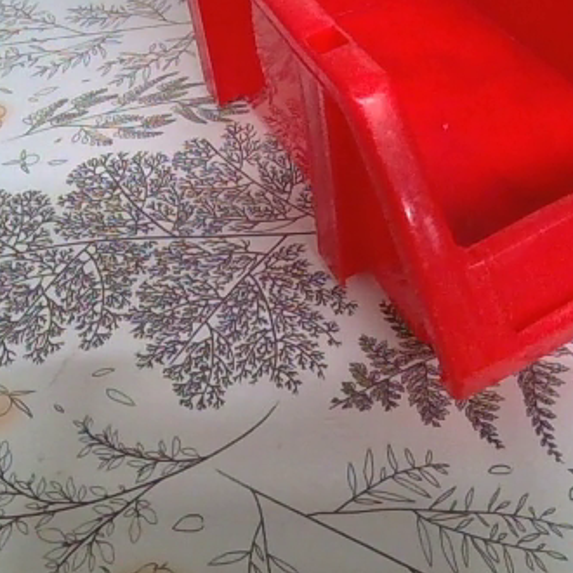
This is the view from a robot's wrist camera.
Prompt: Align with the red tray at 523,37: left or right? Return JSON.
Response: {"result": "right"}

Prompt: Work out how far the red tray at 523,37 is from the camera's viewpoint. Answer in mm. Return JSON.
Response: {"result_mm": 244}

